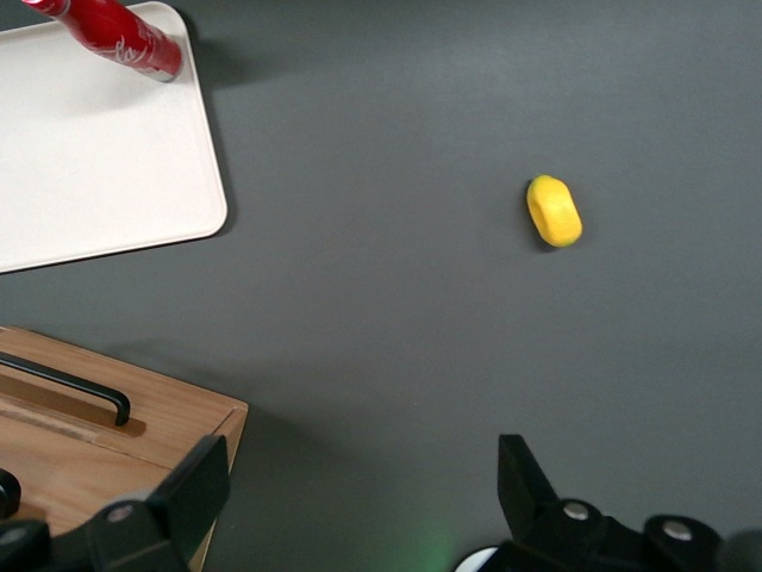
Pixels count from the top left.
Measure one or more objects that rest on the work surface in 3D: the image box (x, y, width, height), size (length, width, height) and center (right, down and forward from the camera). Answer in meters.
- yellow object: [526, 175, 56, 73], [0.080, 0.045, 0.052], [0.194, -0.086, 0.527] m

